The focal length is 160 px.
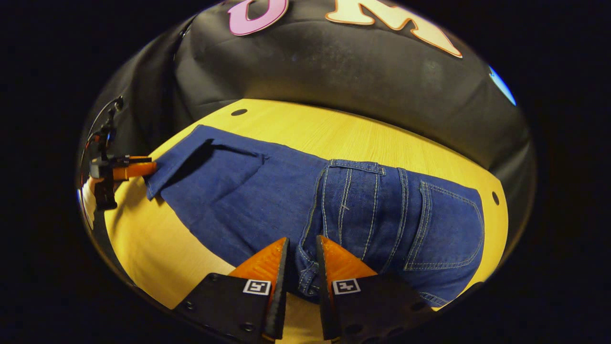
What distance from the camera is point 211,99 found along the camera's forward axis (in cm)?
52.6

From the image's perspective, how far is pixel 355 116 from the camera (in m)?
0.40

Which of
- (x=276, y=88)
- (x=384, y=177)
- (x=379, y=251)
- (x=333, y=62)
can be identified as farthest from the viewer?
(x=276, y=88)

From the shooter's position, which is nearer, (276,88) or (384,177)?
(384,177)

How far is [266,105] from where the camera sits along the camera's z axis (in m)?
0.46

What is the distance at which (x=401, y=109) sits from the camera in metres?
0.31

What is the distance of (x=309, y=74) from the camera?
33.3cm

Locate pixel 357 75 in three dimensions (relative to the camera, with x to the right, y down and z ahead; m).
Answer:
(0.127, -0.283, 0.287)

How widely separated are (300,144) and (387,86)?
27.8cm

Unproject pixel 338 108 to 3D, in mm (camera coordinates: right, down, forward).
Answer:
(94, -226, 403)

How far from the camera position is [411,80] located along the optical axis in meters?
0.23

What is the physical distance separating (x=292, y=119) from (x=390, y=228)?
1.228 ft

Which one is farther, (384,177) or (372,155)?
(372,155)

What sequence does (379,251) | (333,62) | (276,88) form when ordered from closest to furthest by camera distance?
(379,251) < (333,62) < (276,88)

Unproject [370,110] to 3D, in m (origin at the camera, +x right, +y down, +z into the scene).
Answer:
(0.176, -0.204, 0.356)

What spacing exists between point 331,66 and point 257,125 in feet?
0.89

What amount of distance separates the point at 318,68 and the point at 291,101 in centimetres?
16.5

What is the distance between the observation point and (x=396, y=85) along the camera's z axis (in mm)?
261

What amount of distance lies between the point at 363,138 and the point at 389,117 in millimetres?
131

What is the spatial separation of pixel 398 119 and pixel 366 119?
0.10 m

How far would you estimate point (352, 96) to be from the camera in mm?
343

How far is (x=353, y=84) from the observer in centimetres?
31.2

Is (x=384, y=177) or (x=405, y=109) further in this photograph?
(x=405, y=109)
